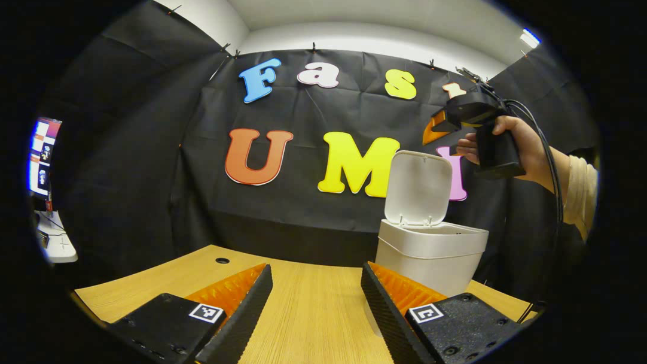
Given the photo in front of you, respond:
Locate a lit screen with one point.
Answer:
(42,157)

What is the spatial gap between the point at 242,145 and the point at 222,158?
10.9 cm

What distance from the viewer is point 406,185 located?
1.408 feet

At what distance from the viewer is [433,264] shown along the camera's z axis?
0.243m

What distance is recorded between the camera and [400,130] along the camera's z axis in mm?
855

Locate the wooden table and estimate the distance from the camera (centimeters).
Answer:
(311, 321), 32.0 centimeters

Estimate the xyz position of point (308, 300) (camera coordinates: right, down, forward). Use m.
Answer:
(-0.041, 0.357, 0.421)

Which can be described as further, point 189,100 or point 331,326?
point 189,100

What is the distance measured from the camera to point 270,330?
10.43 inches

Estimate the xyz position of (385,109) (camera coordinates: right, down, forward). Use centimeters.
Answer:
(31.2, -41.7, 86.5)

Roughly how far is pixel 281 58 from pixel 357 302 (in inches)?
51.65

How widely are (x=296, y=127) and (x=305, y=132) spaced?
5.0 cm

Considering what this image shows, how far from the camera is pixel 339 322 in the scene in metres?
0.326

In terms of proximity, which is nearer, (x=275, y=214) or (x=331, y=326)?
(x=331, y=326)

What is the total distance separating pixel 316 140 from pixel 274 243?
1.686 feet

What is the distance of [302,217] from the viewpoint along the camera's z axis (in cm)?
74.5

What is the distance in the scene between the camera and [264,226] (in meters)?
0.724

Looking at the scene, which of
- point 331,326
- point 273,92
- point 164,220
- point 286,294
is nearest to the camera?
point 331,326

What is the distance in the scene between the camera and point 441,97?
897 mm

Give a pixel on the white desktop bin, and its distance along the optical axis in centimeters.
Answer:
(428, 258), 24.5 centimeters
